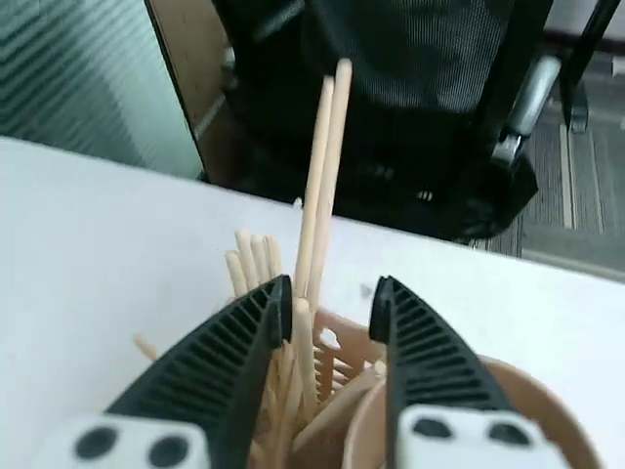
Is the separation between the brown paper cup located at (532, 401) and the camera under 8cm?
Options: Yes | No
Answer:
No
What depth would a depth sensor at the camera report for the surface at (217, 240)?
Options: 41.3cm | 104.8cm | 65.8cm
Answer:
41.3cm
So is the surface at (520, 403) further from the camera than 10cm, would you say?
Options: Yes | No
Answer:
Yes
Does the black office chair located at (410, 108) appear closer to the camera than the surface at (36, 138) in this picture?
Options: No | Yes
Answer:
Yes
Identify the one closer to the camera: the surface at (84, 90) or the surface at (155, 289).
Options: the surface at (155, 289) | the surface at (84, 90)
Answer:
the surface at (155, 289)
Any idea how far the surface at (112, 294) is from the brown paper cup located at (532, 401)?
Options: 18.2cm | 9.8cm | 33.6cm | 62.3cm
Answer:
33.6cm
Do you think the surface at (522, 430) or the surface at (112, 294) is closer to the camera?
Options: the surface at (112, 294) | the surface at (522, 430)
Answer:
the surface at (522, 430)
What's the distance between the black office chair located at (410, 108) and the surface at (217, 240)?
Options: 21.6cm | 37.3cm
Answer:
37.3cm
